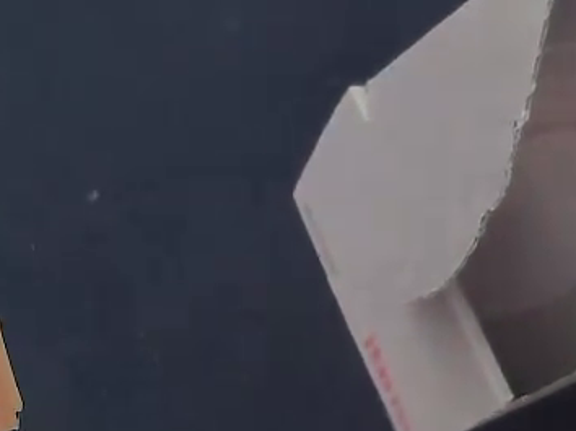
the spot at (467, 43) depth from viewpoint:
0.243 metres
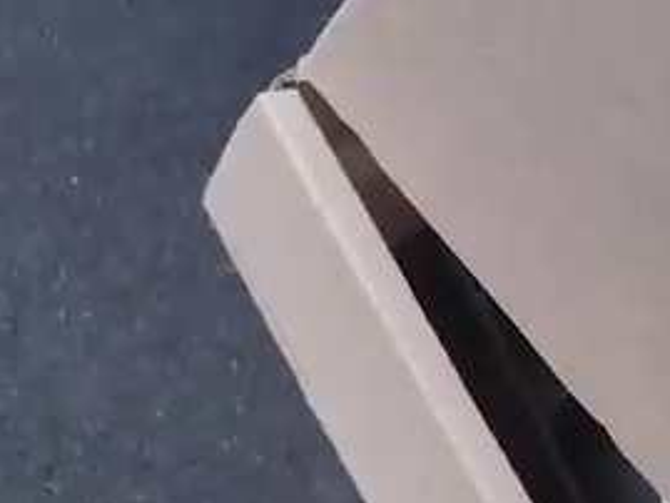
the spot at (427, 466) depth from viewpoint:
0.221 metres
